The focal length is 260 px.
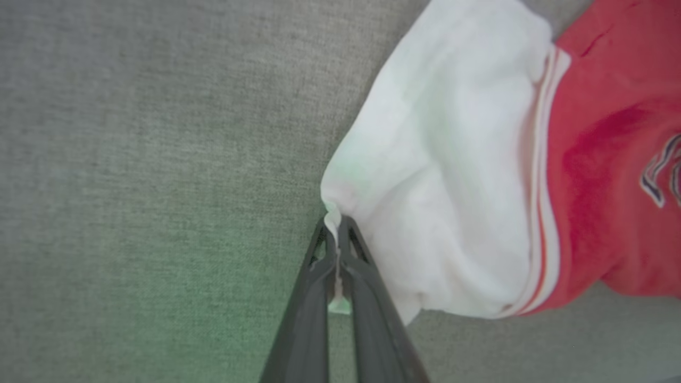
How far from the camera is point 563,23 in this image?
0.112m

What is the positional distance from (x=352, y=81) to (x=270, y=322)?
9.3cm

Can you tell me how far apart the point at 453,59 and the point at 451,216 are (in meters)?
0.054

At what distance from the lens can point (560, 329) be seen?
123 mm

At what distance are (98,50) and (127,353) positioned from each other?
0.102 meters

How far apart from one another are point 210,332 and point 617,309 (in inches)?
7.82

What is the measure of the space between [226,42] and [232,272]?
0.078 m

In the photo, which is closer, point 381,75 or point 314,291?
point 314,291

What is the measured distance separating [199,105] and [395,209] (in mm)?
73

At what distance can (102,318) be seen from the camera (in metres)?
0.083

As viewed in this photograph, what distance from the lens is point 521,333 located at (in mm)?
118

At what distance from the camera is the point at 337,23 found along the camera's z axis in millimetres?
92

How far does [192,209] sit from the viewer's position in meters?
0.085

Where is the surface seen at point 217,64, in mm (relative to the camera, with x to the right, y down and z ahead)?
(-40, -38, 85)

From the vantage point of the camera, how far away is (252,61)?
0.087 meters

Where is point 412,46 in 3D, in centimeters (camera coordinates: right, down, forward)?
(2.5, -4.8, 9.3)

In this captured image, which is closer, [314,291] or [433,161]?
[314,291]

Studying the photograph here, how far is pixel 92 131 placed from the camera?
78 millimetres

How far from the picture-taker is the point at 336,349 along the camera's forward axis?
0.339 ft

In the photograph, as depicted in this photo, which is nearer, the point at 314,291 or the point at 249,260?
the point at 314,291

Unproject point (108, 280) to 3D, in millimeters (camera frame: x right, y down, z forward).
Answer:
(-76, 33, 82)
